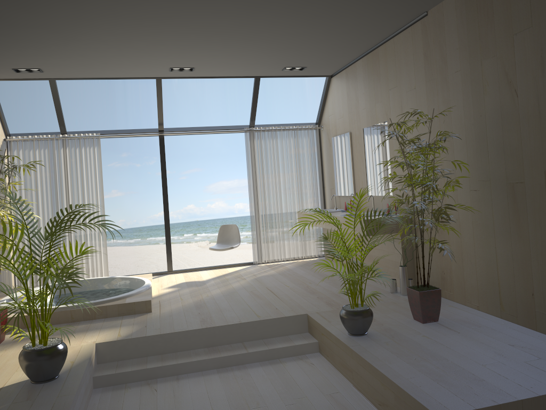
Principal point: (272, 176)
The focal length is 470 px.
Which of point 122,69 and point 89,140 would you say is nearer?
point 122,69

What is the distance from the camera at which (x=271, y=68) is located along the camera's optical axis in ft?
20.7

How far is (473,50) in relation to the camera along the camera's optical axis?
393 cm

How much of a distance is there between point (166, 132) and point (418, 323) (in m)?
4.50

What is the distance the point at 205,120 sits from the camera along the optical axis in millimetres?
17374

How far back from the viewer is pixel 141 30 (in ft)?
14.7

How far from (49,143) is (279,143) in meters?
3.29

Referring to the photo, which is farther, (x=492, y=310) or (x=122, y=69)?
(x=122, y=69)

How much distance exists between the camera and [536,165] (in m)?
3.36

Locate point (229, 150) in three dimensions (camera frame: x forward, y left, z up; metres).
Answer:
(17.44, 1.63, 0.97)

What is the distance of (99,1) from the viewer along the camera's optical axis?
3.78 metres

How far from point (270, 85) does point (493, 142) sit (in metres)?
14.3

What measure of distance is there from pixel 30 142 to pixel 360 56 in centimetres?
458

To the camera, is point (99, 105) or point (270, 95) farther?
point (270, 95)

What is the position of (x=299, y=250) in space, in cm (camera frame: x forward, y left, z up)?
(736, -42, -114)

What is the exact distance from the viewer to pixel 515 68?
349cm

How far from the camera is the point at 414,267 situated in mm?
5047

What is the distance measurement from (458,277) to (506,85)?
1770 mm

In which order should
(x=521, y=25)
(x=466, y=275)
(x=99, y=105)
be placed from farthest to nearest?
(x=99, y=105) → (x=466, y=275) → (x=521, y=25)

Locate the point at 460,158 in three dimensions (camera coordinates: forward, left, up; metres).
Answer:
(4.18, -1.66, 0.16)

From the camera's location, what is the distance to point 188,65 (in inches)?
231

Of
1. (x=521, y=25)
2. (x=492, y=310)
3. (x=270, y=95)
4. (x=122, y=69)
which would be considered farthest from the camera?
(x=270, y=95)

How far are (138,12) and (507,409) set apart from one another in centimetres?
387
